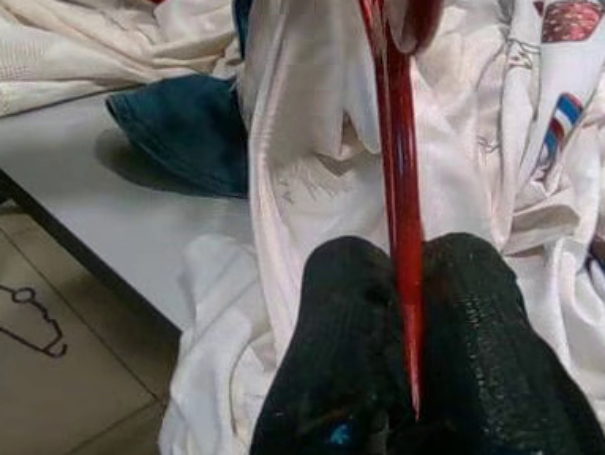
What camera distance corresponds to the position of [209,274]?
0.982 ft

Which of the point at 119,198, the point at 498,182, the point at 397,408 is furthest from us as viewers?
the point at 119,198

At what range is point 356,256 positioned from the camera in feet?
0.281

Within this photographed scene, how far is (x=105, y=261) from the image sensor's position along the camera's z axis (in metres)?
0.335

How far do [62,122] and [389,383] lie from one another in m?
0.419

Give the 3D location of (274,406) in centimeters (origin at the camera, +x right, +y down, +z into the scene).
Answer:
(-0.3, 1.9, 6.7)

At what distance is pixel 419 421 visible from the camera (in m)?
0.066

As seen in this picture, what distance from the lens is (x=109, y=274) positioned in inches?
13.07

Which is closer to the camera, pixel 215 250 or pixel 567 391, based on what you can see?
pixel 567 391

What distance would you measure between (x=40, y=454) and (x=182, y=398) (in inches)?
35.33

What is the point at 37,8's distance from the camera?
20.05 inches

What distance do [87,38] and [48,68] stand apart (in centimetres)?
5.8

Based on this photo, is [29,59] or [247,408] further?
[29,59]

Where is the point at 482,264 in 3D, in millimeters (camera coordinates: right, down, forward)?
(23, 5, 80)

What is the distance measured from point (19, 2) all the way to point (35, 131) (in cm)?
14.9

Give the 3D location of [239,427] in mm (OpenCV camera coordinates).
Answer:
(-22, 71, 230)

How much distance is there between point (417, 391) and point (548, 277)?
223mm

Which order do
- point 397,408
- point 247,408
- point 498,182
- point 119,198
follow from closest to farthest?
point 397,408
point 247,408
point 498,182
point 119,198

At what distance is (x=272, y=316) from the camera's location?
0.828ft

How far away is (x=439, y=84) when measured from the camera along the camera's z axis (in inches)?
12.97

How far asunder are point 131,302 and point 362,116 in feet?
0.492

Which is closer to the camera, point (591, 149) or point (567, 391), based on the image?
point (567, 391)

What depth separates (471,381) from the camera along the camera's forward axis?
0.063 metres
